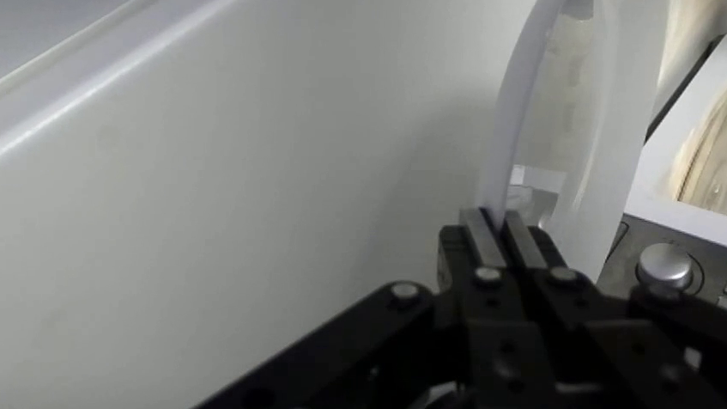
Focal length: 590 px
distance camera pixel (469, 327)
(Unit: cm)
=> 10
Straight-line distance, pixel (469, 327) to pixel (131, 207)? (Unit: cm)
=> 13
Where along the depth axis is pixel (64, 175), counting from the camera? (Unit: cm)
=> 17
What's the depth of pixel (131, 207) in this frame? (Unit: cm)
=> 19
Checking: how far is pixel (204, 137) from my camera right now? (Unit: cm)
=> 20
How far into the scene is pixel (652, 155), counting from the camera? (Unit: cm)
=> 49
